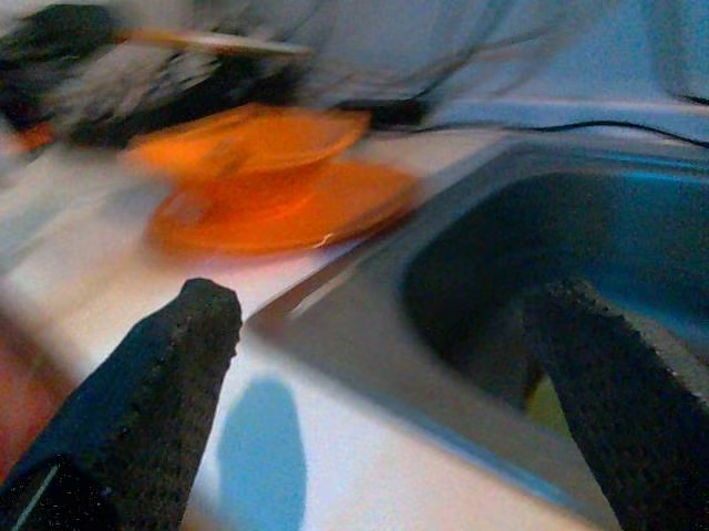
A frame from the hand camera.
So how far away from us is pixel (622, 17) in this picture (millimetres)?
Approximately 437mm.

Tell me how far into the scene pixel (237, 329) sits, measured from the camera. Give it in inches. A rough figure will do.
Approximately 4in.

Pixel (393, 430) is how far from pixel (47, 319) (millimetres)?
Approximately 233mm.

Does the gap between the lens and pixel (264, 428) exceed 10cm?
Yes.

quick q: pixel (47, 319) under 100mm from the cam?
No.

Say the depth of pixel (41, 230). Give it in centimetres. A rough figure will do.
Approximately 40cm.

